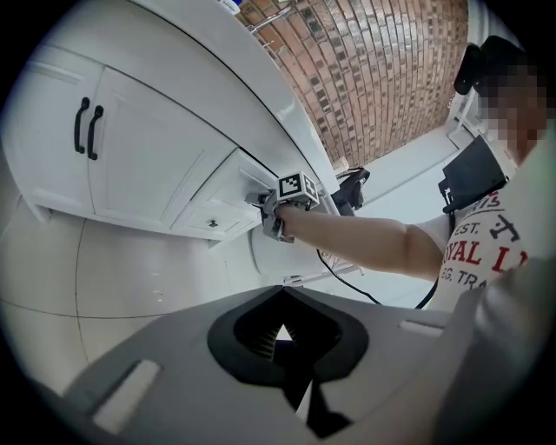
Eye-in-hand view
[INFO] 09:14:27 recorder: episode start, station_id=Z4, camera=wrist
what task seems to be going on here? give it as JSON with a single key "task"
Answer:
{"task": "using a hand-held gripper at a white kitchen cabinet, probably to open or close it"}
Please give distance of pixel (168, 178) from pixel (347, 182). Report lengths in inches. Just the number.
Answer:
43.7
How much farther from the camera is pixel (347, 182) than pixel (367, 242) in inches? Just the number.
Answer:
30.2
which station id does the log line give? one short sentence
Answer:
The station id in the log is Z4.
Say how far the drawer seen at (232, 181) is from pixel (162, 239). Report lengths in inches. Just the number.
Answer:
18.1
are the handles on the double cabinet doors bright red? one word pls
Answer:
No
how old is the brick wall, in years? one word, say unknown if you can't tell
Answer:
Unknown
